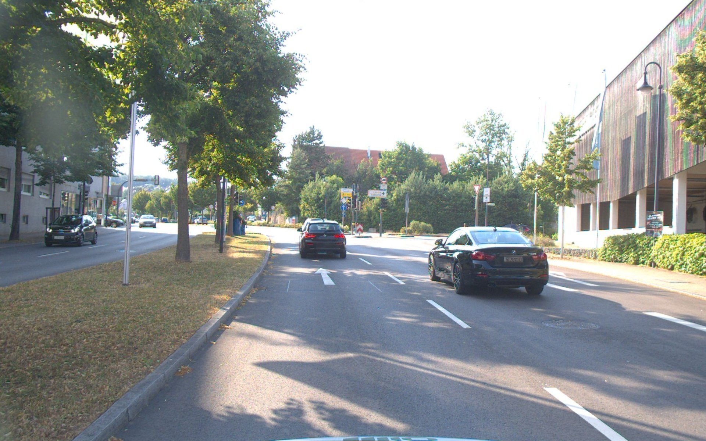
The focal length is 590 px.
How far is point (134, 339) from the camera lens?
6720 mm

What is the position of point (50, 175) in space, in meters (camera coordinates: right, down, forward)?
(-18.70, -2.39, 36.09)

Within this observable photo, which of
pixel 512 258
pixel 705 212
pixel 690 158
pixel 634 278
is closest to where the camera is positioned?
pixel 512 258

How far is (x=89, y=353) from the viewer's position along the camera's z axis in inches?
239

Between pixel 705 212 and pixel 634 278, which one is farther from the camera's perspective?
pixel 705 212

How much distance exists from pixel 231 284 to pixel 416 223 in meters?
49.0

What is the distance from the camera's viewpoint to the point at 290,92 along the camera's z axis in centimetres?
1629

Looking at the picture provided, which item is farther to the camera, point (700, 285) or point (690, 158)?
point (690, 158)

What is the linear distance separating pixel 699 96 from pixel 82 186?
49.0 meters

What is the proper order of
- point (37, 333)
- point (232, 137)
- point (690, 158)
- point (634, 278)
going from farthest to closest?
1. point (690, 158)
2. point (232, 137)
3. point (634, 278)
4. point (37, 333)

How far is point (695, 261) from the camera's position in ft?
57.8

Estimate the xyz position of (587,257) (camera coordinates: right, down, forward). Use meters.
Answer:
(9.70, 1.64, 25.13)

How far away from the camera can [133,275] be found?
13919 mm

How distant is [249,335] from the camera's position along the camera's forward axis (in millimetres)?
7860

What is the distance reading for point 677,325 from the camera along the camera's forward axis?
8994 millimetres

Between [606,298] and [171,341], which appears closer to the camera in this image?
[171,341]

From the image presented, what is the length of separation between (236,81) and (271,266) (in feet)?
18.3

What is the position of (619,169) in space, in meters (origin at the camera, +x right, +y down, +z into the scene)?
(12.82, -2.25, 29.22)

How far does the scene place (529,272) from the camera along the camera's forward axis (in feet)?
37.9

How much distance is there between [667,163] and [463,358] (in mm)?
19410

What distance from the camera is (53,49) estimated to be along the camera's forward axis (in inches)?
263

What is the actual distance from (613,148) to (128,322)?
28085 mm

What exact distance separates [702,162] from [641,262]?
4229 millimetres
